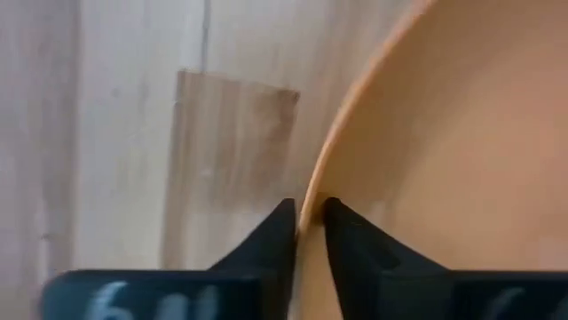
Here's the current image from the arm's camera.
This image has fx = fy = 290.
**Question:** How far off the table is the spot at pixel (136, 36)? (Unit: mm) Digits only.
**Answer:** 0

